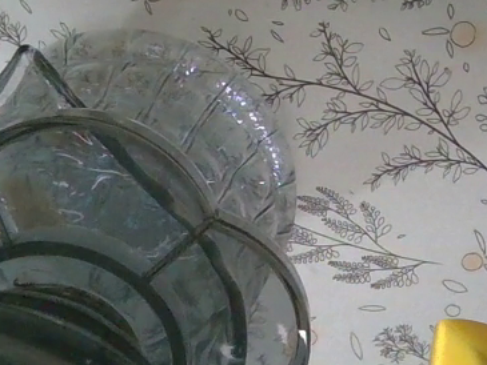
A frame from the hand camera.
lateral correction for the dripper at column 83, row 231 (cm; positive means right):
-3
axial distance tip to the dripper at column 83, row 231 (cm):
1
